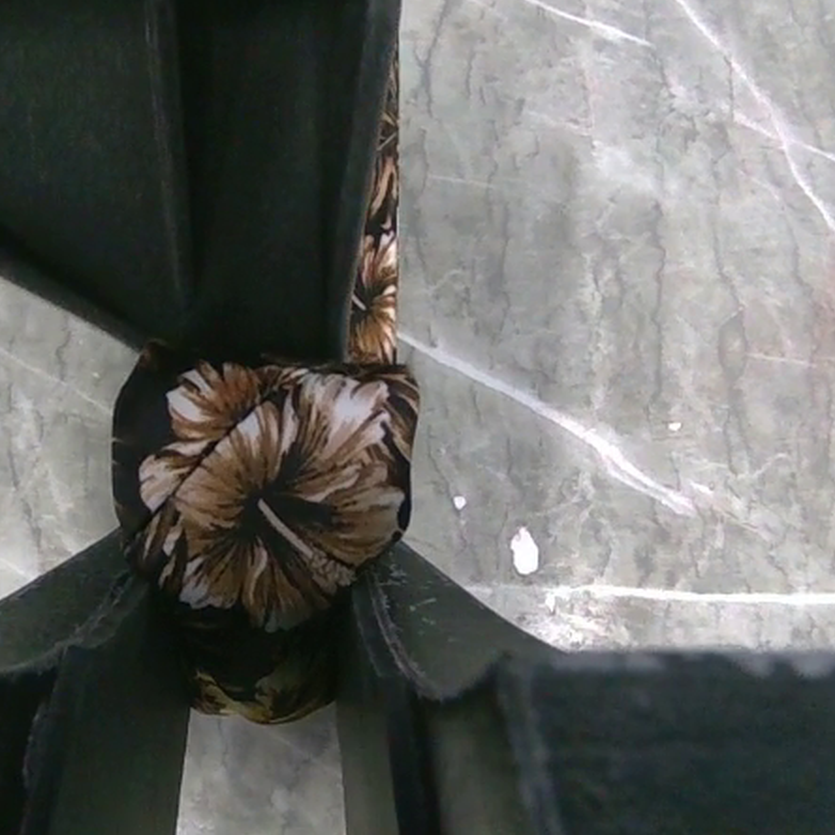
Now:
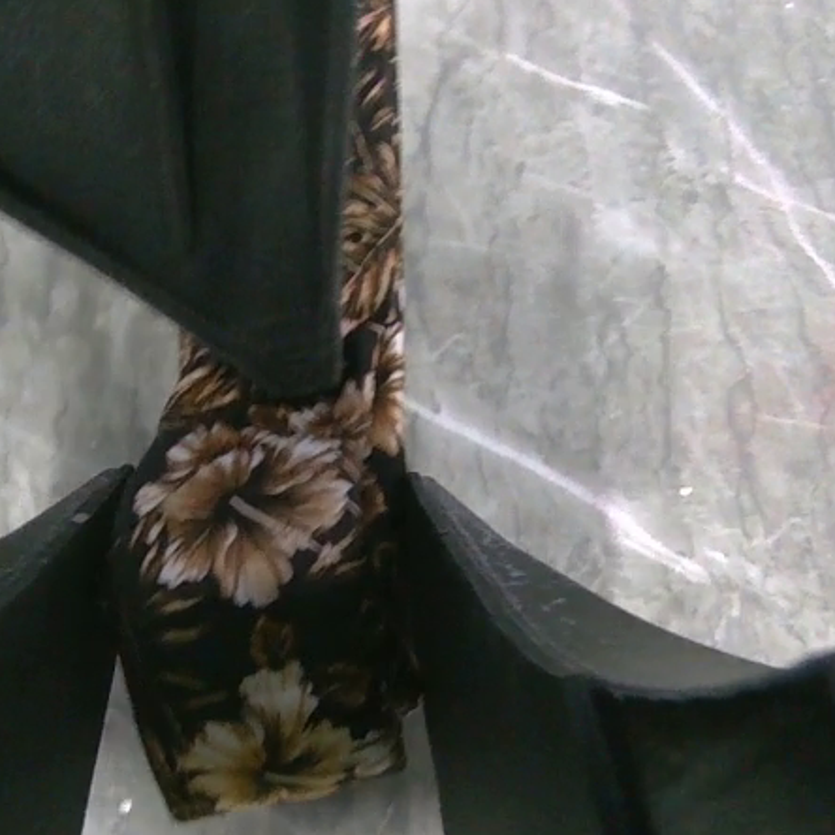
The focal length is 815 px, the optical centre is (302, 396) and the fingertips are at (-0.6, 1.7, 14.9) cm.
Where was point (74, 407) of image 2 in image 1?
[77, 339]
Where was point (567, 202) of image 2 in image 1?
[566, 139]
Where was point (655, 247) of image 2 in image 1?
[653, 185]
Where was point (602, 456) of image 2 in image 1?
[594, 391]
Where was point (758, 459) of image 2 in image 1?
[747, 396]
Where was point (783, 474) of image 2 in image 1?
[770, 411]
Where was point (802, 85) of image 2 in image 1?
[807, 22]
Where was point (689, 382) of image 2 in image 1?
[681, 320]
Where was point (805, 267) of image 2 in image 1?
[802, 207]
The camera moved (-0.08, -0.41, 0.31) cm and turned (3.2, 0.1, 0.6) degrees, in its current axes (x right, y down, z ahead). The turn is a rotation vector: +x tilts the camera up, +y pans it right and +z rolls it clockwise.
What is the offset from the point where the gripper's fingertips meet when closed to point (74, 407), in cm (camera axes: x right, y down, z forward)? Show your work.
Same point in image 1: (77, 339)
Lens distortion: small
Without the rotation = (77, 339) rotated by (-3.2, -0.1, -0.6) degrees = (76, 387)
Parallax in y = 387 − 407 = -20 px
Pixels from centre = 387 − 396 = -9 px
Depth = (focal length × move down − pixels from centre × move ahead) ÷ parallax = (815 × (-0.41) − (-9) × 0.31) ÷ (-20) = (-334.15 − (-2.79)) ÷ (-20) = -331.36 ÷ (-20) = 16.6 cm
Right of the camera = (x − centre x) × depth ÷ focal length = (74 − 302) × 16.6 ÷ 815 = -4.6 cm
Down from the camera = (y − centre y) × depth ÷ focal length = (407 − 396) × 16.6 ÷ 815 = 0.2 cm
Offset = (right, down, depth) − fingertips = (-4.6, 0.2, 16.6) − (-0.6, 1.7, 14.9) = (-4.0, -1.5, 1.7) cm
Between the fingers? no
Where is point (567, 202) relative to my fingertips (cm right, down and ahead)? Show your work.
Same point in image 1: (566, 139)
Lens distortion: small
Without the rotation = (566, 139) rotated by (-3.2, -0.1, -0.6) degrees = (558, 186)
Parallax in y = 186 − 202 = -16 px
Pixels from centre = 186 − 396 = -210 px
Depth = (focal length × move down − pixels from centre × move ahead) ÷ parallax = (815 × (-0.41) − (-210) × 0.31) ÷ (-16) = (-334.15 − (-65.1)) ÷ (-16) = -269.05 ÷ (-16) = 16.8 cm
Right of the camera = (x − centre x) × depth ÷ focal length = (567 − 302) × 16.8 ÷ 815 = 5.5 cm
Down from the camera = (y − centre y) × depth ÷ focal length = (202 − 396) × 16.8 ÷ 815 = -4.0 cm
Offset = (right, down, depth) − fingertips = (5.5, -4.0, 16.8) − (-0.6, 1.7, 14.9) = (6.1, -5.7, 1.9) cm
Between the fingers? no
